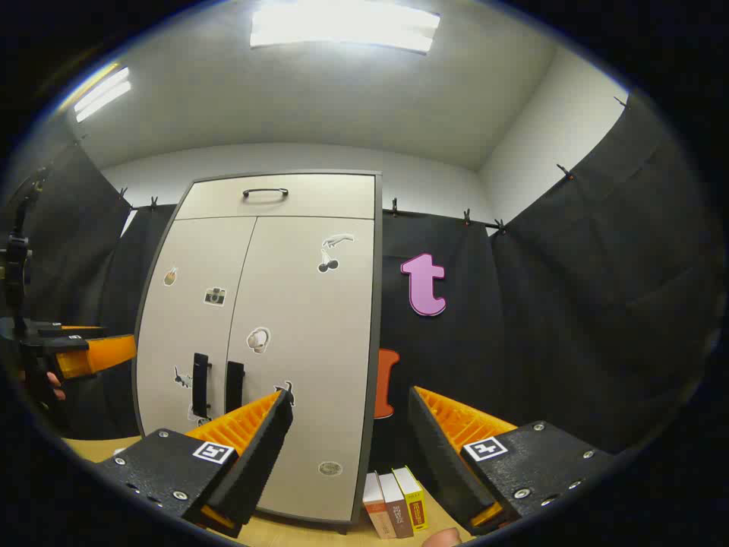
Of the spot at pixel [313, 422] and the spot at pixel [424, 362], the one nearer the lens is the spot at pixel [313, 422].
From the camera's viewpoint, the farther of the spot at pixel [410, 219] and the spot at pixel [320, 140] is the spot at pixel [320, 140].
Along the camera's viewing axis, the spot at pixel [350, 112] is 156.0 cm out.
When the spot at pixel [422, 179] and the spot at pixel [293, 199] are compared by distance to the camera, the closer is the spot at pixel [293, 199].
